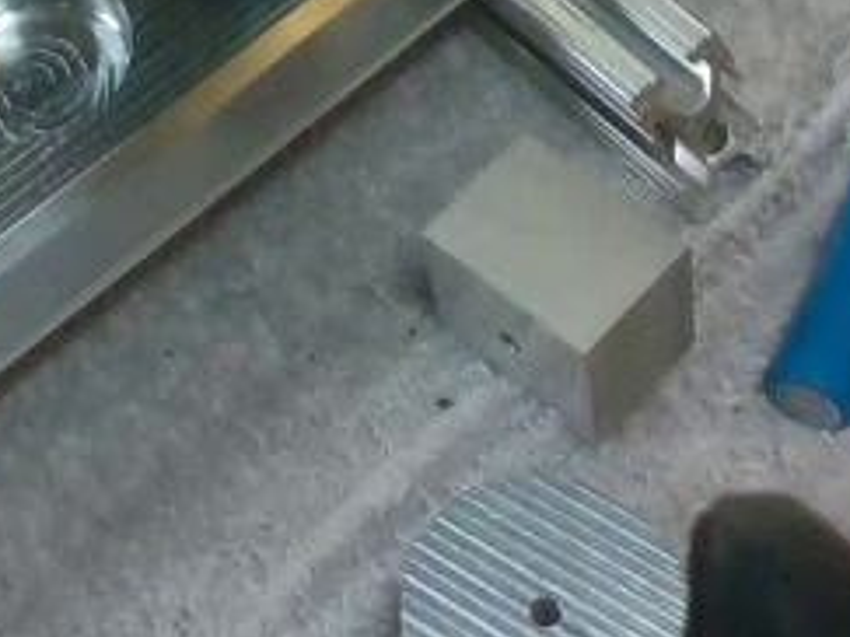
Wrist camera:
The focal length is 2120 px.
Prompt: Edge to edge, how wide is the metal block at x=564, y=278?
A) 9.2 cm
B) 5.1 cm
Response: B) 5.1 cm

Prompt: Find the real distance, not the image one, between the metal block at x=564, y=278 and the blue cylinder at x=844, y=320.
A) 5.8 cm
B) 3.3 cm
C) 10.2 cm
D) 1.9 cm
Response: A) 5.8 cm

